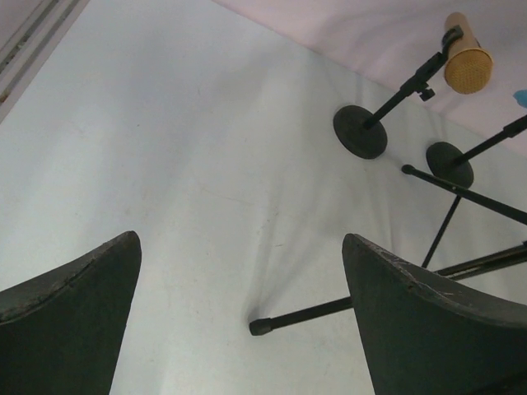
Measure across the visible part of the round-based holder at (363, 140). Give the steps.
Actual size ≈ 11.0 cm
Opposite edges: (341, 109), (380, 155)
Apparent size = √((380 - 341)² + (155 - 109)²) = 60 px
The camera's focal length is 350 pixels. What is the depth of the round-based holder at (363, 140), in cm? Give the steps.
Distance = focal length · actual size / apparent size = 350 · 11.0 / 60 = 64.2 cm
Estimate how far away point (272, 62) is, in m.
0.656
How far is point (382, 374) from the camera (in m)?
0.107
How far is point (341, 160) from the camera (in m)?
0.612
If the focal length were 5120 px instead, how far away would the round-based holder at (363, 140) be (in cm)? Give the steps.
Distance = focal length · actual size / apparent size = 5120 · 11.0 / 60 = 938.7 cm
